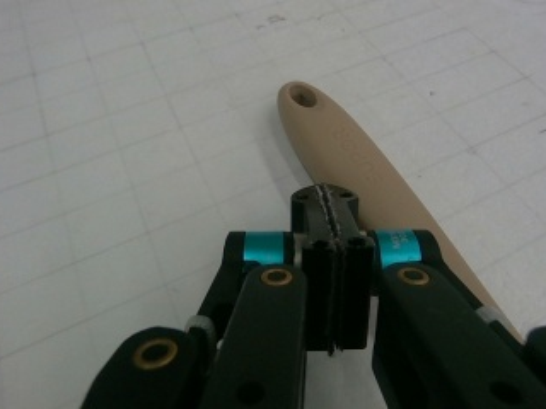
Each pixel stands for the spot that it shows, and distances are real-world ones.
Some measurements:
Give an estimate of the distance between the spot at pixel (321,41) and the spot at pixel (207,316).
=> 14.3 cm
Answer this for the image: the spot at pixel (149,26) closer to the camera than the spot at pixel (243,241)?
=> Nope
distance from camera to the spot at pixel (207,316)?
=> 6.9 cm
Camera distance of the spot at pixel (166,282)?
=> 11.3 cm
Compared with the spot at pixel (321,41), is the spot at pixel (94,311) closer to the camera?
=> Yep
